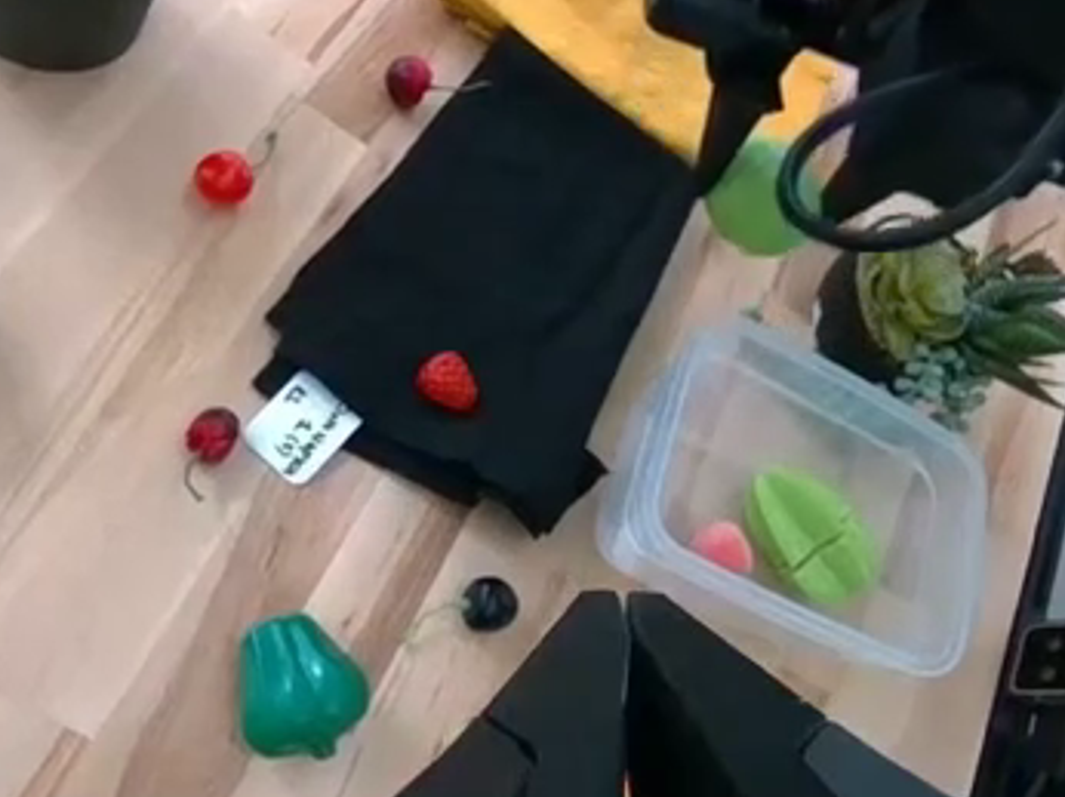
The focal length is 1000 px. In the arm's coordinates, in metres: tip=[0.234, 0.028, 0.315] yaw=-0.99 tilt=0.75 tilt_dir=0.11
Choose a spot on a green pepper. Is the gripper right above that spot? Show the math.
Green pepper: pixel (306, 687)
Going straight down, the gripper lands at: (265, 744)
Gap right in the picture: about 0.012 m
Gap up in the picture: about 0.021 m
Picture right, in the arm's axes = (cos(yaw), sin(yaw)) = (cos(-0.99), sin(-0.99)) = (0.549, -0.836)
Picture up, in the arm's axes = (-sin(yaw), cos(yaw)) = (0.836, 0.549)
Move = gap right * picture right + gap up * picture up = 0.012 * (0.549, -0.836) + 0.021 * (0.836, 0.549) = (0.024, 0.001) m
Goal = tip + move = (0.234, 0.028) + (0.024, 0.001) = (0.258, 0.029) m
Distance to move = sqrt(0.024^2 + 0.001^2) = 0.024 m
Lined up (within 0.02 m)? 0.024 >= 0.02, so no
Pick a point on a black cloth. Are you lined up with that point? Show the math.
Black cloth: pixel (497, 256)
Going straight down, the gripper lands at: (265, 744)
Gap right in the picture: about 0.096 m
Gap up in the picture: about 0.237 m
Picture right, in the arm's axes = (cos(yaw), sin(yaw)) = (cos(-0.99), sin(-0.99)) = (0.549, -0.836)
Picture up, in the arm's axes = (-sin(yaw), cos(yaw)) = (0.836, 0.549)
Move = gap right * picture right + gap up * picture up = 0.096 * (0.549, -0.836) + 0.237 * (0.836, 0.549) = (0.251, 0.050) m
Goal = tip + move = (0.234, 0.028) + (0.251, 0.050) = (0.485, 0.078) m
Distance to move = sqrt(0.251^2 + 0.050^2) = 0.256 m
Lined up (within 0.02 m)? 0.256 >= 0.02, so no
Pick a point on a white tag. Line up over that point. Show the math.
White tag: pixel (306, 426)
Going straight down, the gripper lands at: (265, 744)
Gap right in the picture: about 0.010 m
Gap up in the picture: about 0.137 m
Picture right, in the arm's axes = (cos(yaw), sin(yaw)) = (cos(-0.99), sin(-0.99)) = (0.549, -0.836)
Picture up, in the arm's axes = (-sin(yaw), cos(yaw)) = (0.836, 0.549)
Move = gap right * picture right + gap up * picture up = 0.010 * (0.549, -0.836) + 0.137 * (0.836, 0.549) = (0.120, 0.067) m
Goal = tip + move = (0.234, 0.028) + (0.120, 0.067) = (0.354, 0.095) m
Distance to move = sqrt(0.120^2 + 0.067^2) = 0.137 m
Lined up before moving (within 0.02 m)? 0.137 >= 0.02, so no
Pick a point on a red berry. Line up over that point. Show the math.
Red berry: pixel (223, 173)
Going straight down, the gripper lands at: (265, 744)
Gap right in the picture: about -0.038 m
Gap up in the picture: about 0.244 m
Picture right, in the arm's axes = (cos(yaw), sin(yaw)) = (cos(-0.99), sin(-0.99)) = (0.549, -0.836)
Picture up, in the arm's axes = (-sin(yaw), cos(yaw)) = (0.836, 0.549)
Move = gap right * picture right + gap up * picture up = -0.038 * (0.549, -0.836) + 0.244 * (0.836, 0.549) = (0.183, 0.166) m
Goal = tip + move = (0.234, 0.028) + (0.183, 0.166) = (0.417, 0.194) m
Distance to move = sqrt(0.183^2 + 0.166^2) = 0.247 m
Lined up before moving (within 0.02 m)? 0.247 >= 0.02, so no
